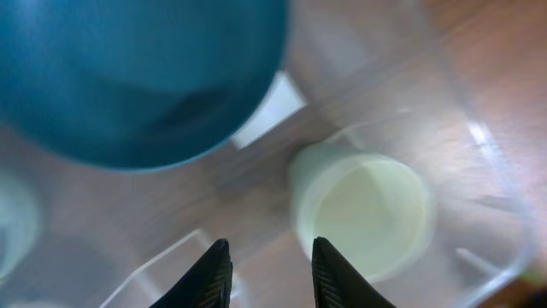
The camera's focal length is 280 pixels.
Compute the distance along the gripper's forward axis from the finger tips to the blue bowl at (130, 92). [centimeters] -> 15 centimeters
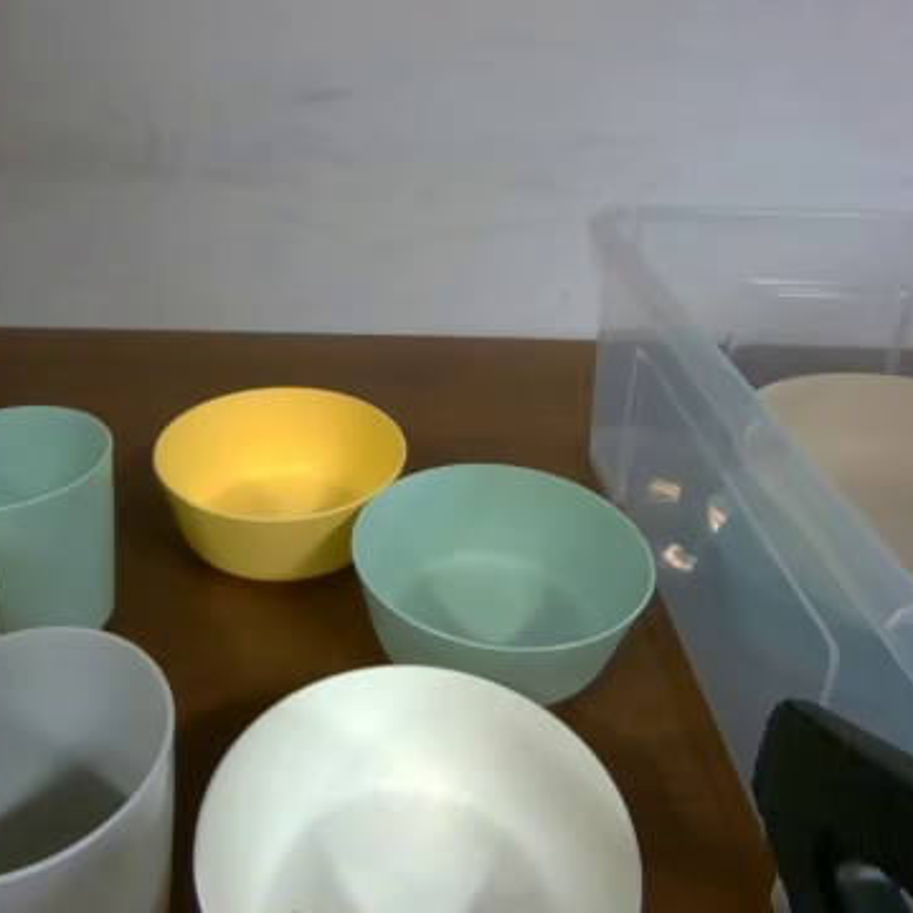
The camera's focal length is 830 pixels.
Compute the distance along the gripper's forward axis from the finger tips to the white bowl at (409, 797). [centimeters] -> 13 centimeters
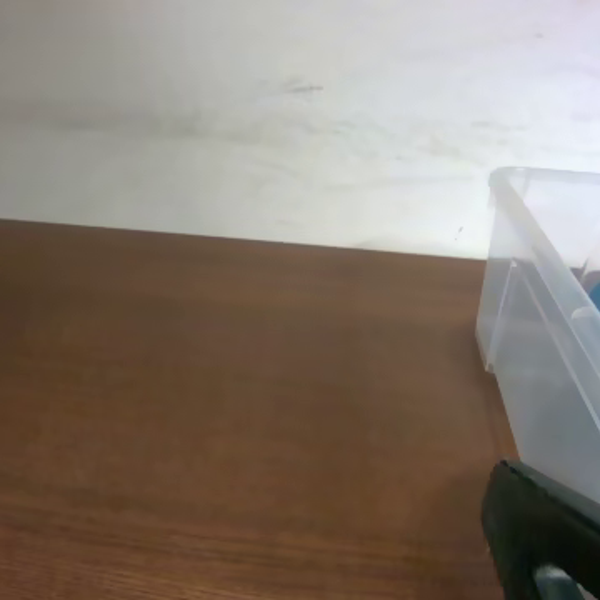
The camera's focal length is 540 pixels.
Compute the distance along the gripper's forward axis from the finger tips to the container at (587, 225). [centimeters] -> 34 centimeters
